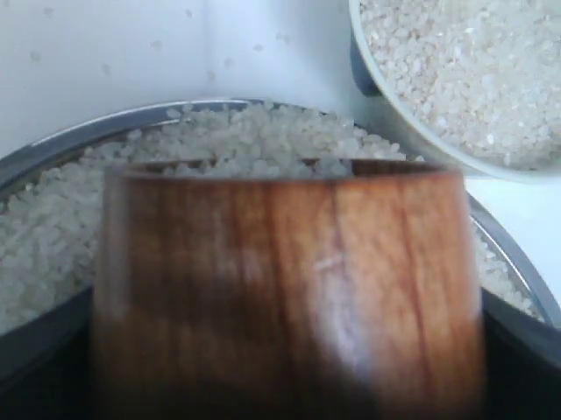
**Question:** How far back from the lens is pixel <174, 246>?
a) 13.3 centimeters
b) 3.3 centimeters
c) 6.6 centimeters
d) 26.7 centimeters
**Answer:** c

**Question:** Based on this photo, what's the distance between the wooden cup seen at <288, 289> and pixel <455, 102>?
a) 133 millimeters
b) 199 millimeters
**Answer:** a

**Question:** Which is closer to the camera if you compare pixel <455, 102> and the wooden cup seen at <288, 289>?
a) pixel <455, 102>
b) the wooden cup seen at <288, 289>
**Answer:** b

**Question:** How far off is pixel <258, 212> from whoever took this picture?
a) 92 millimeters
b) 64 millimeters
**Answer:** b

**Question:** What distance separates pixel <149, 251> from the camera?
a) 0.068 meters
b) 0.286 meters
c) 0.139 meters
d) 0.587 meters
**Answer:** a

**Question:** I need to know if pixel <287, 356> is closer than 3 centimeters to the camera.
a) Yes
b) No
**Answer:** b

